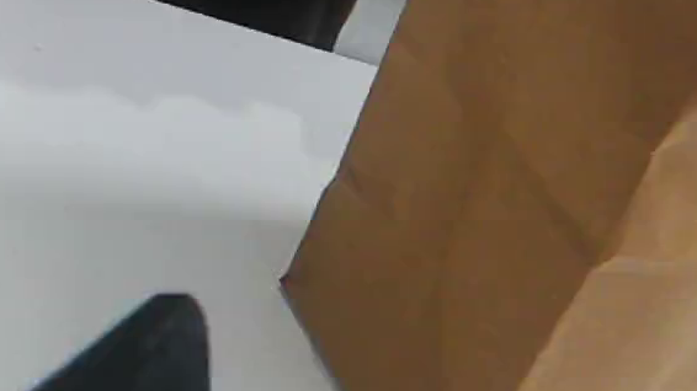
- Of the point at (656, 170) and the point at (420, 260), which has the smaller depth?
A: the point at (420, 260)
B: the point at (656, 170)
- B
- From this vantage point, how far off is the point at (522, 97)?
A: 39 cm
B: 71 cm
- A
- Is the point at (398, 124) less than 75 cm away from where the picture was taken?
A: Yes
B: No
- A
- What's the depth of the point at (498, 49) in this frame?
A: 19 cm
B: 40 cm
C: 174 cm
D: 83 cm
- B
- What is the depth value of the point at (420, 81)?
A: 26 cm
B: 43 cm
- B
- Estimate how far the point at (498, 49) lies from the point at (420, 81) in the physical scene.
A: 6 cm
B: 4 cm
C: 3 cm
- B
